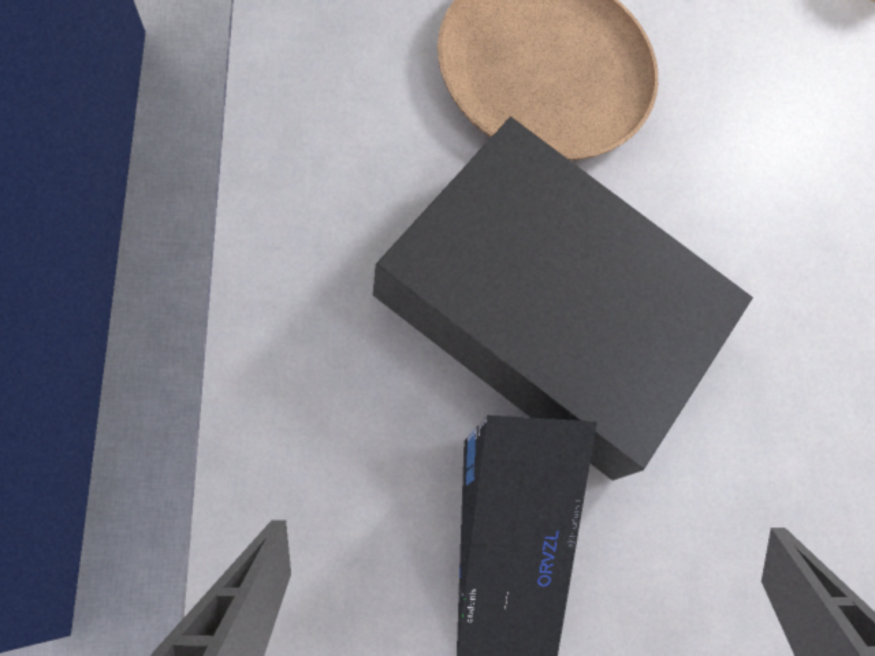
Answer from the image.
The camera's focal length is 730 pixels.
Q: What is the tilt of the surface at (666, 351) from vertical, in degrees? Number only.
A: 90
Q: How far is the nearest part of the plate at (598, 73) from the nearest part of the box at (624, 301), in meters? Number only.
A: 0.004
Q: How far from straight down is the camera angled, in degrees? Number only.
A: 19
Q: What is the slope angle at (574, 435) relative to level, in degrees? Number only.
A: 33
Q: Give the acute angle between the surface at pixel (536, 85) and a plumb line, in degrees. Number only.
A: 90
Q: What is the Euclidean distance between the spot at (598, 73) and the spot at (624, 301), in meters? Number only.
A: 0.210
